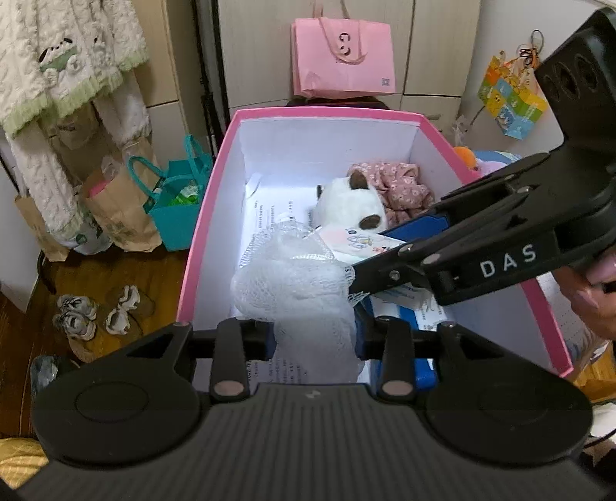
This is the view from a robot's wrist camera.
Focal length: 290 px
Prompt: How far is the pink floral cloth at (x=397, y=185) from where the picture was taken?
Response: 0.279 m

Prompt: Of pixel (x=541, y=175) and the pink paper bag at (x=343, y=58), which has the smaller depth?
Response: Pixel (x=541, y=175)

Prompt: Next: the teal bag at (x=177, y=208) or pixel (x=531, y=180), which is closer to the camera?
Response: Pixel (x=531, y=180)

